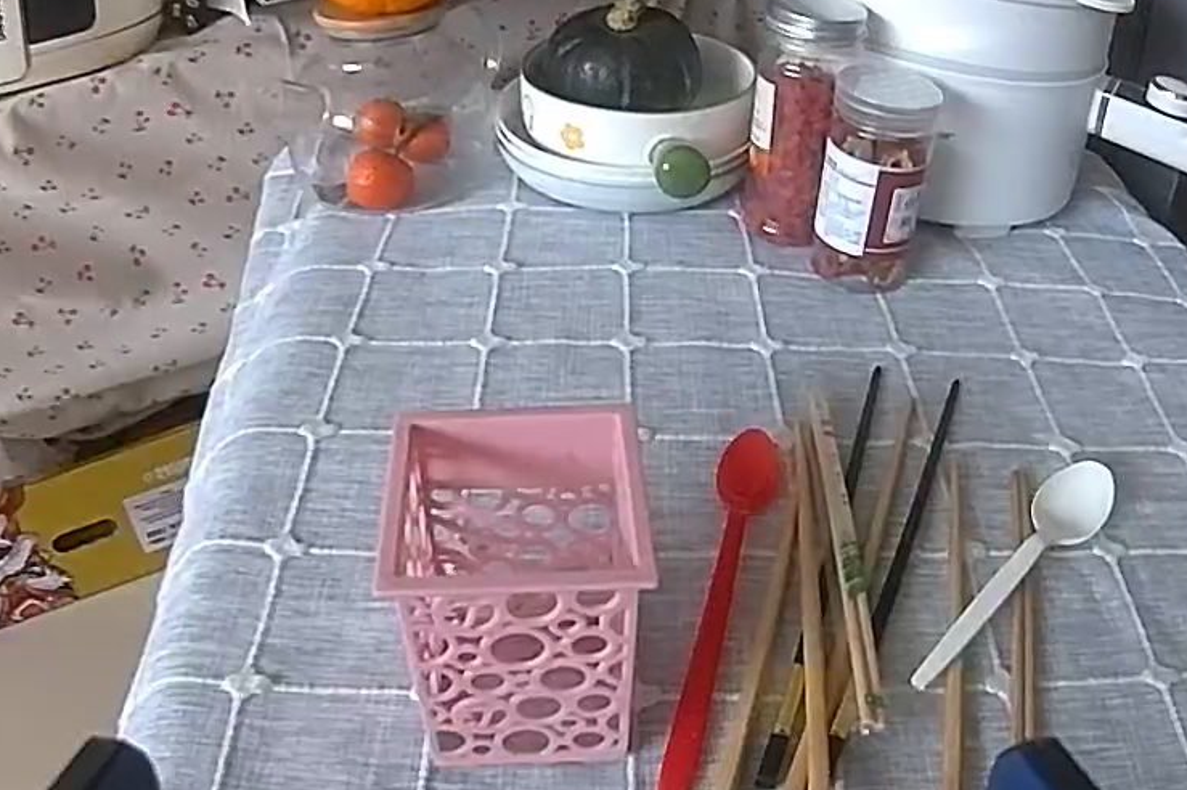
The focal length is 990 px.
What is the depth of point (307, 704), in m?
0.345
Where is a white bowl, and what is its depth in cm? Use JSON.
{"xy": [572, 130], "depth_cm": 55.4}
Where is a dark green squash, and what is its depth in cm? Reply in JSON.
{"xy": [633, 58], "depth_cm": 55.1}
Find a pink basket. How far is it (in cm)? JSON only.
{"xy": [545, 646], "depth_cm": 28.2}
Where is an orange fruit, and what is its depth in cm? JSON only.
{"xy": [375, 182], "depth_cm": 58.2}
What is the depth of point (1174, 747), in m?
0.315
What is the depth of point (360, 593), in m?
0.385
